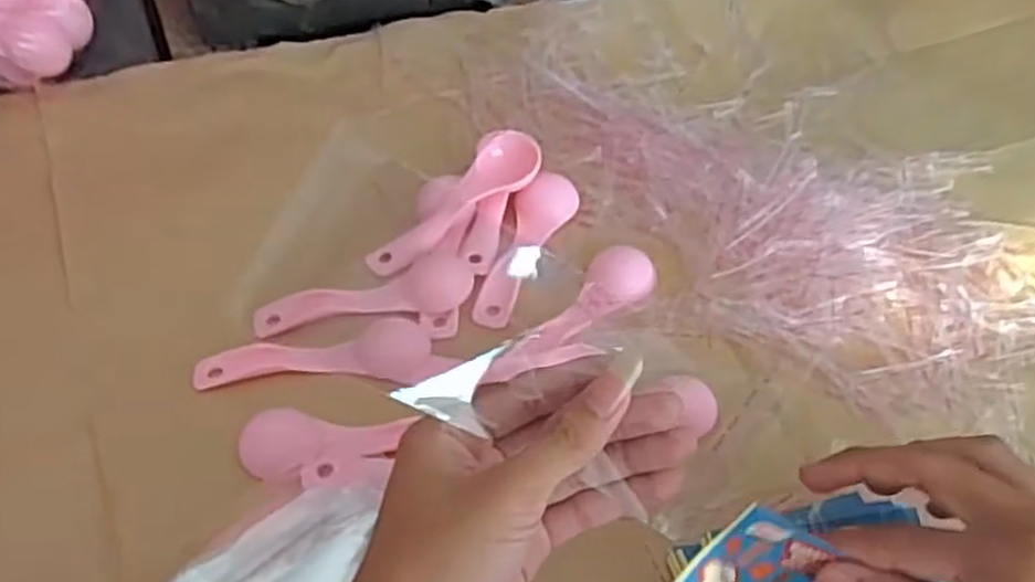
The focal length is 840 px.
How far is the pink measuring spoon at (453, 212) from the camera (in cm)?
45.9
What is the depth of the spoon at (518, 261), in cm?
45.6
